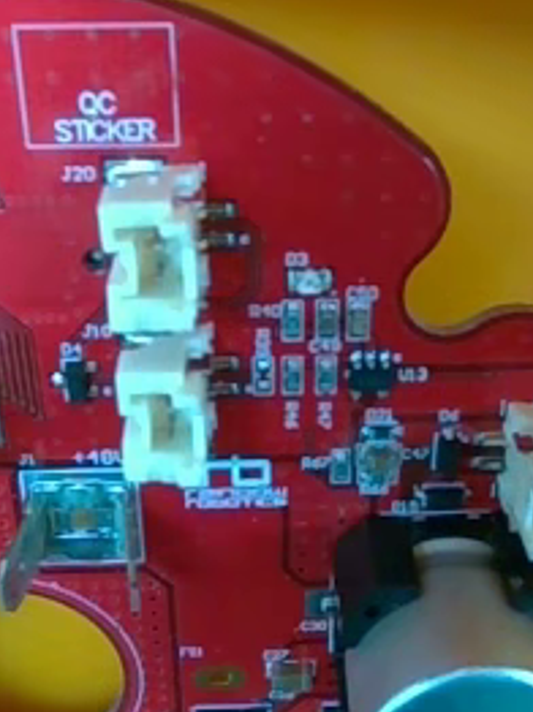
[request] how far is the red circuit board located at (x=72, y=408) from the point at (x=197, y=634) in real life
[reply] About 0.9 inches.
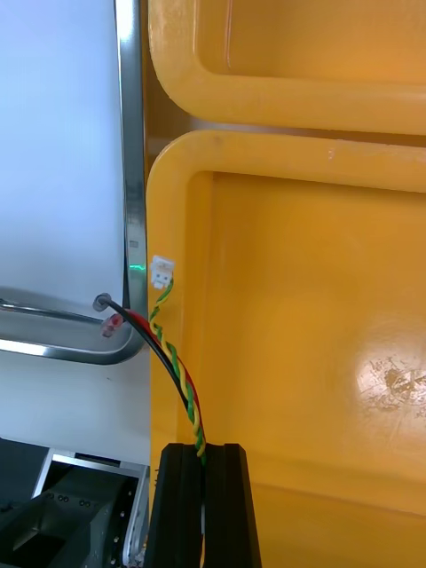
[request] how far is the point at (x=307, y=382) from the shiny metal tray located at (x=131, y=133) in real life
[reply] About 7.8 inches.
